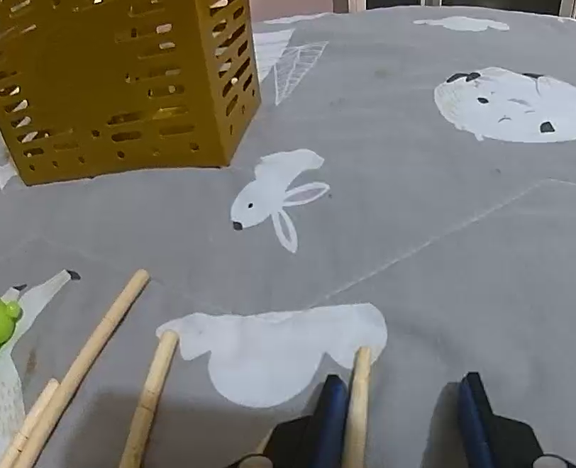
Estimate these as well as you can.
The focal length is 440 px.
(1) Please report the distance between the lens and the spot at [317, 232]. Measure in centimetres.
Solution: About 17.1 cm
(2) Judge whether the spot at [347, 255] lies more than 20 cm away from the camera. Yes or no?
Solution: No
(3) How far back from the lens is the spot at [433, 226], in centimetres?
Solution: About 16.3 cm
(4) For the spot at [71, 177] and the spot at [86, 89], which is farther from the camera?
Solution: The spot at [71, 177]
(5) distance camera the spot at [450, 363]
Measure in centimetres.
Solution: About 12.2 cm
